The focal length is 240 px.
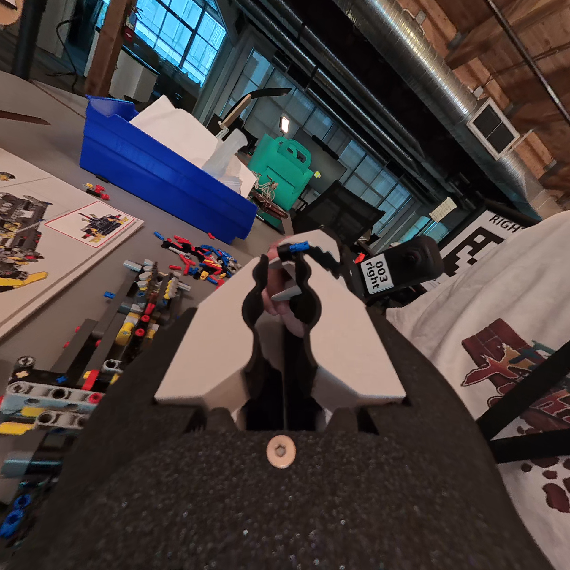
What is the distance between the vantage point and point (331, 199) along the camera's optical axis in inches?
56.61

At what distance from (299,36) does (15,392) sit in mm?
6297

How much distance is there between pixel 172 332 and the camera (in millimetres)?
83

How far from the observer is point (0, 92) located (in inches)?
15.89

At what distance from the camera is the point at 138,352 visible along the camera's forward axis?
0.526ft

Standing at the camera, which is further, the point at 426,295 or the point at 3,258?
the point at 426,295

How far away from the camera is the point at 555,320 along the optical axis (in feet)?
0.733

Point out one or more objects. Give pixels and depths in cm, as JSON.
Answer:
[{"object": "open printed instruction booklet", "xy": [61, 234], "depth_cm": 24.7}, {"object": "grey table", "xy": [46, 135], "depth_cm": 38.7}]

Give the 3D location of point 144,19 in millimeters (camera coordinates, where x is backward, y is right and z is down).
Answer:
(-4762, -2805, -5288)

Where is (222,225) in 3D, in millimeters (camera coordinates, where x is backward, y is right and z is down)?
(-470, -123, -116)

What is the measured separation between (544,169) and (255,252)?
5612mm

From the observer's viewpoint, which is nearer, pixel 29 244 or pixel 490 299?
pixel 29 244

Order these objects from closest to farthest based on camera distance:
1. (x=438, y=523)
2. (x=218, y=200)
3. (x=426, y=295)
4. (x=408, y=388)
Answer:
1. (x=438, y=523)
2. (x=408, y=388)
3. (x=426, y=295)
4. (x=218, y=200)

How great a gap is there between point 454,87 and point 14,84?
4039 millimetres

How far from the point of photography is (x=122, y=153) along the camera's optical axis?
0.373 m

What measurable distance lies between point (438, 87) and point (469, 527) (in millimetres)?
4154

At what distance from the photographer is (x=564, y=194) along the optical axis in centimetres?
379.6

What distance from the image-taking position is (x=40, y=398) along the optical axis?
119 millimetres
